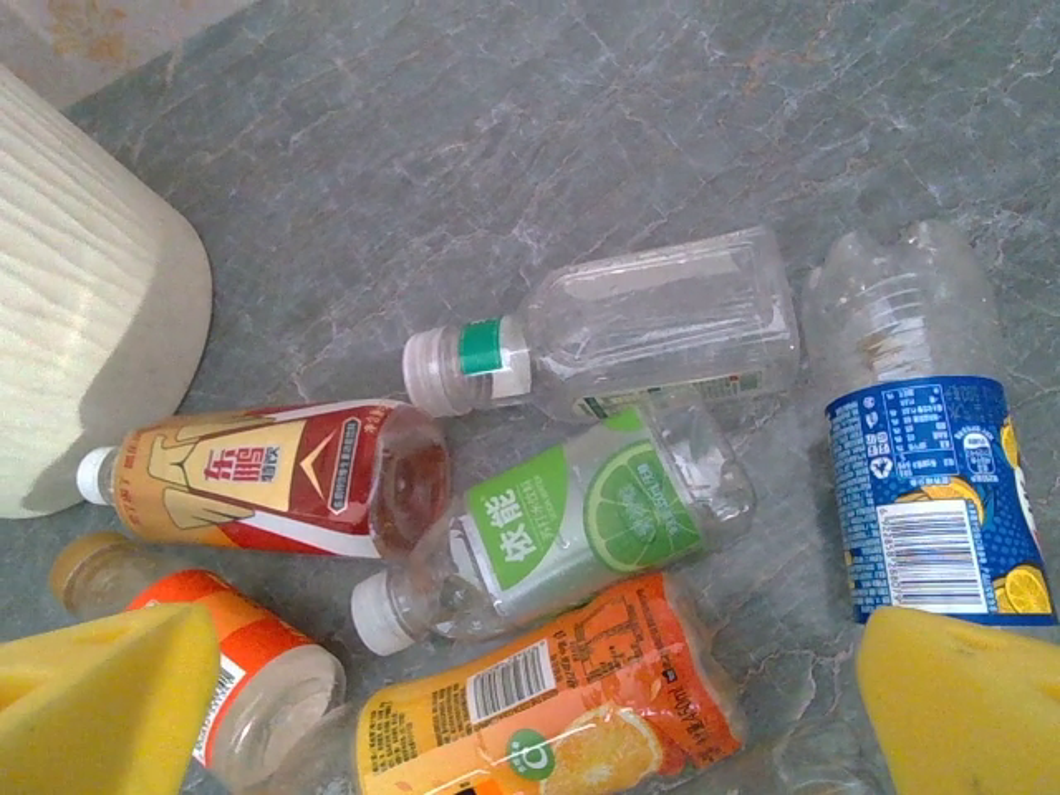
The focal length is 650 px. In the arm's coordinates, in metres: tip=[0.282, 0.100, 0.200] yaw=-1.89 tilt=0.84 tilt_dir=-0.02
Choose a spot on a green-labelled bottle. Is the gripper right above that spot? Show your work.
Green-labelled bottle: pixel (580, 530)
Where the gripper would land: (664, 627)
Gap right in the picture ≈ -0.027 m
Gap up in the picture ≈ 0.032 m
Picture right, in the arm's axes = (cos(yaw), sin(yaw)) = (cos(-1.89), sin(-1.89)) = (-0.314, -0.949)
Picture up, in the arm's axes = (-sin(yaw), cos(yaw)) = (0.949, -0.314)
Move = gap right × picture right + gap up × picture up = -0.027 × (-0.314, -0.949) + 0.032 × (0.949, -0.314) = (0.039, 0.016) m
Goal = tip + move = (0.282, 0.100) + (0.039, 0.016) = (0.321, 0.116) m
Distance to move = √(0.039² + 0.016²) = 0.042 m
Lined up (within 0.02 m)? 0.042 ≥ 0.02, so no
